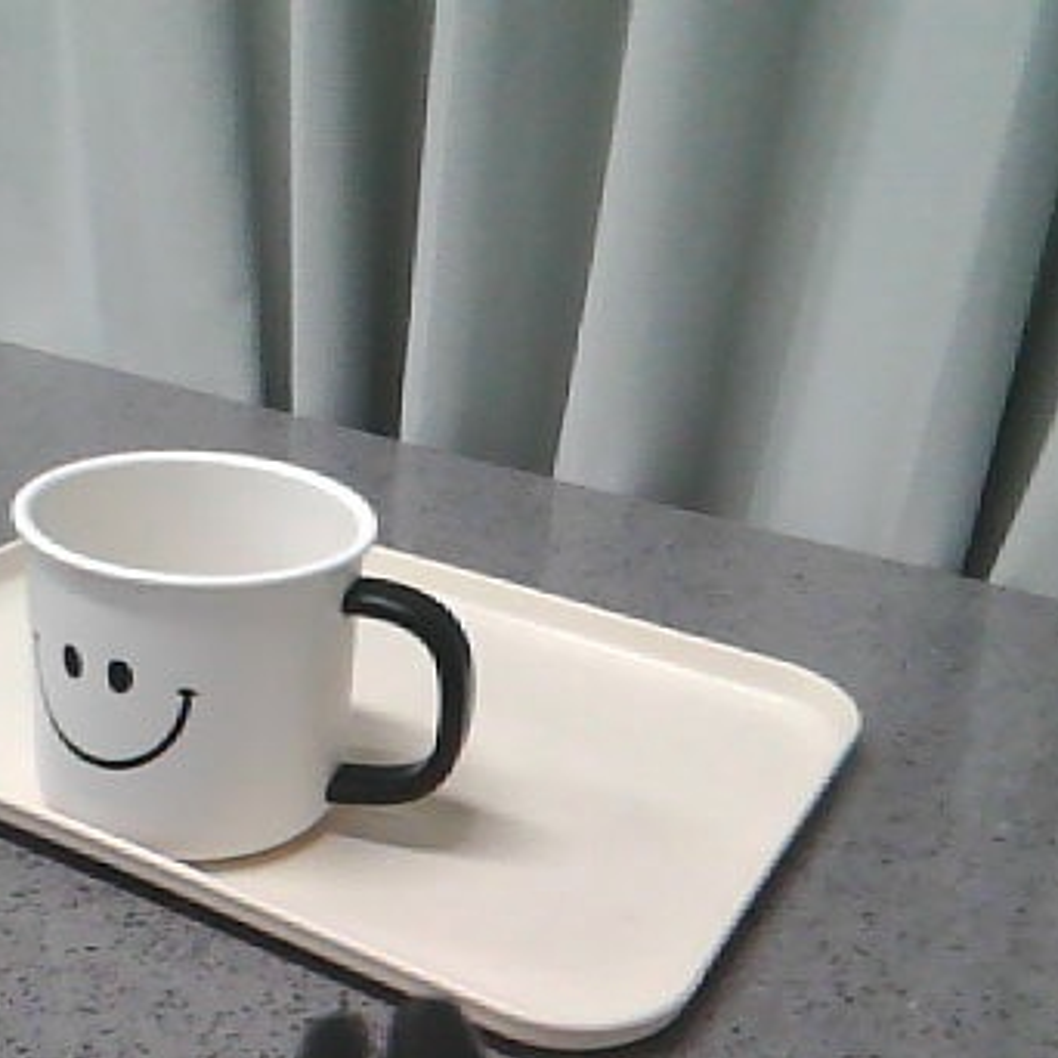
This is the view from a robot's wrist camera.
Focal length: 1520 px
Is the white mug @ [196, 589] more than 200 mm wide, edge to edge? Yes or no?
no
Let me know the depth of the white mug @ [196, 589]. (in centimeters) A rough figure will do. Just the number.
36
